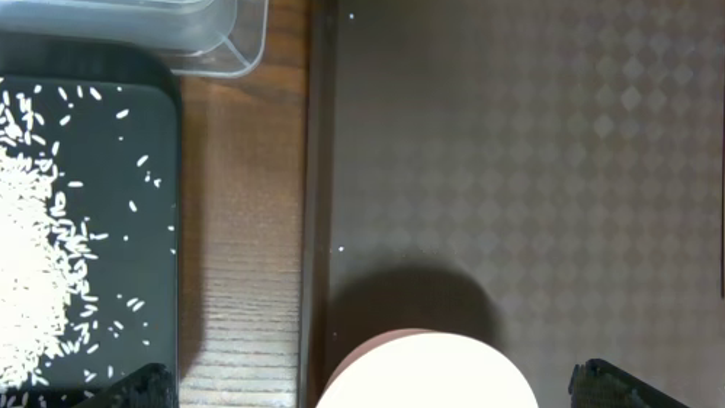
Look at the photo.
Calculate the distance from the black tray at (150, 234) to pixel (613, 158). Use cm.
27.0 cm
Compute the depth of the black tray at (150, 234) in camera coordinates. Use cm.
24.3 cm
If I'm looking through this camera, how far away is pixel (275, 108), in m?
0.254 m
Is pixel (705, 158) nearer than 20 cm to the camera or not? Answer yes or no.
no
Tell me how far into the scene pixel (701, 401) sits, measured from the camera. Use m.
0.301 m
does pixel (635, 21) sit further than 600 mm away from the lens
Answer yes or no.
no
